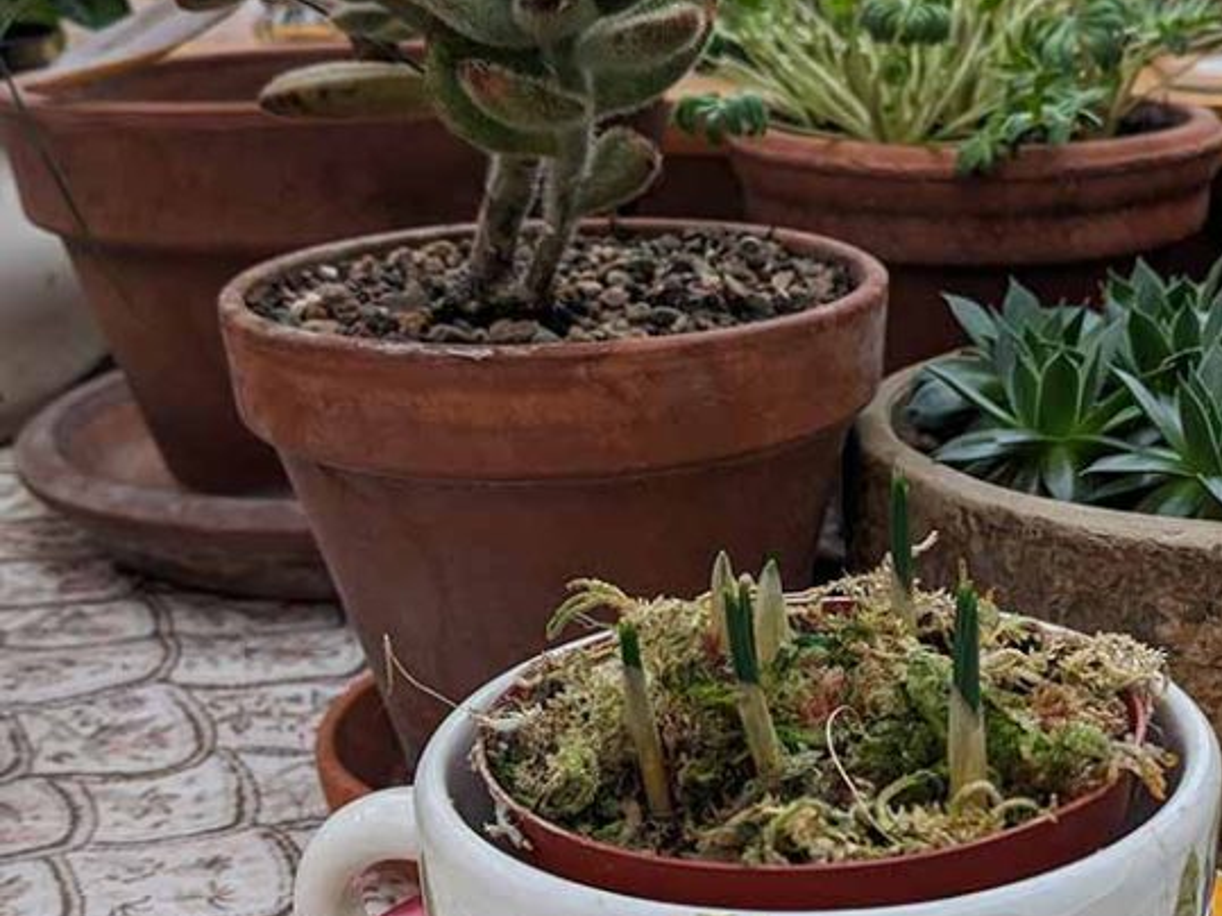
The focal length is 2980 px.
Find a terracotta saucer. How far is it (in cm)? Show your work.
Position in the image: (162, 511)
Opposite edges: (26, 425), (327, 599)
Size in the image = √((327 − 26)² + (599 − 425)²) = 348 px
Physical size ≈ 8.4 cm
Distance = focal length × physical size / size in the image = 2980 × 8.4 / 348 = 71.9 cm
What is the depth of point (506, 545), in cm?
53.1
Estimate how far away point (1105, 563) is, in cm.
50.5
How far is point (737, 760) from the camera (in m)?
0.404
